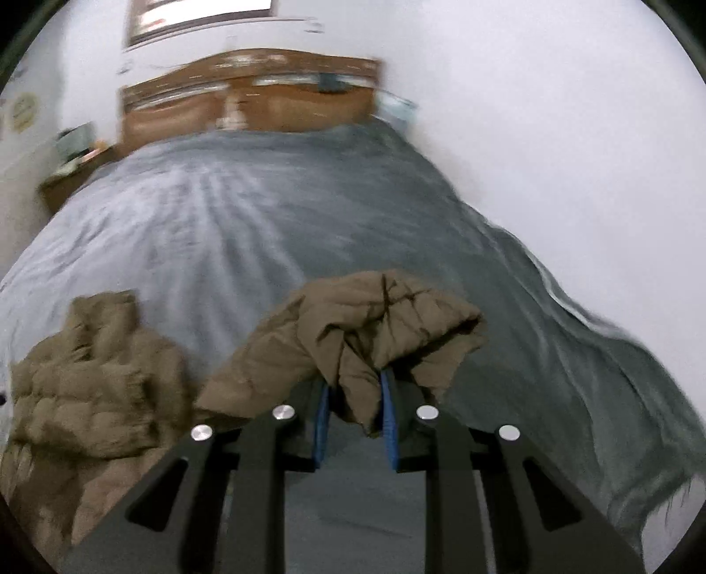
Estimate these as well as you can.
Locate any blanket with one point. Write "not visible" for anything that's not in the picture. [247, 220]
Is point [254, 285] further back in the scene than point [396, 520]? Yes.
